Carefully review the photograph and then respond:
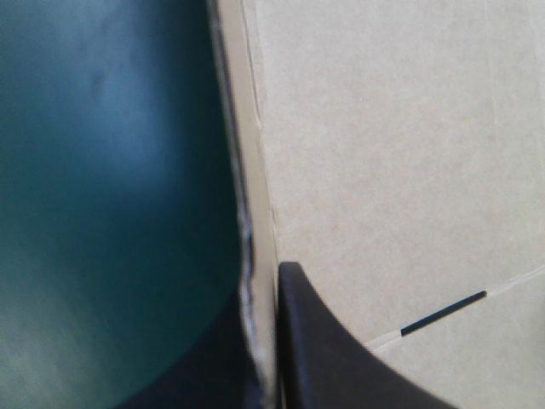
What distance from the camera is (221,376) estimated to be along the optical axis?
67mm

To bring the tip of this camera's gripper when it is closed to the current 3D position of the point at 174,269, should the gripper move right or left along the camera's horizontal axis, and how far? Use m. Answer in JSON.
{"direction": "left", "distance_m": 0.046}

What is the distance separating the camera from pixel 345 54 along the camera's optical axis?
218 millimetres

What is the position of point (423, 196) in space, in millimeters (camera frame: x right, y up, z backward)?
(84, -7, -229)

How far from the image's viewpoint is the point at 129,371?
0.19 metres

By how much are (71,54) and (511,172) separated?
239 mm

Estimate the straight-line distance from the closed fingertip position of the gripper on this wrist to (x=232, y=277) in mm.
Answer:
89

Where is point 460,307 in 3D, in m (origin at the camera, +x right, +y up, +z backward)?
(0.105, -0.068, -0.234)

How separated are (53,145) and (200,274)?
0.09m

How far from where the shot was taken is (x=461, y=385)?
9.20 inches

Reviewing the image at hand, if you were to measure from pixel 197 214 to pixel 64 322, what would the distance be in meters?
0.07

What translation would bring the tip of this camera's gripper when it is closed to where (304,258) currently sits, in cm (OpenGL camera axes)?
(1.6, -0.6, -8.9)

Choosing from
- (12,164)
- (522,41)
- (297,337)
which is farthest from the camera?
(522,41)

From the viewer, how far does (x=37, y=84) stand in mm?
182

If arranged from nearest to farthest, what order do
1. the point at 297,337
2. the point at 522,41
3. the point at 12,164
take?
the point at 297,337 < the point at 12,164 < the point at 522,41

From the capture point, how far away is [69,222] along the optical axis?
187 mm

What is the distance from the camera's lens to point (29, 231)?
0.18 metres

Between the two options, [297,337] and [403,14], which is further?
[403,14]

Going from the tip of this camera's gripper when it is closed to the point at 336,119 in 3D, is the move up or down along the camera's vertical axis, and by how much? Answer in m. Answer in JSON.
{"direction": "up", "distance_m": 0.064}

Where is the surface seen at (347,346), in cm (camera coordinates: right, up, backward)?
(1.4, -2.9, -7.6)

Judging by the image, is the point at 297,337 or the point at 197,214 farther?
the point at 197,214

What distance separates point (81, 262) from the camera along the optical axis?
18.8 centimetres

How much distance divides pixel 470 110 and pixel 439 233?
7.1cm

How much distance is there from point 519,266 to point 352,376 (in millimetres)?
223

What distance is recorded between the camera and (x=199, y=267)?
0.661ft

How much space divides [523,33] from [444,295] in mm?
158

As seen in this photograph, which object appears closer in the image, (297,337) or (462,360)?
(297,337)
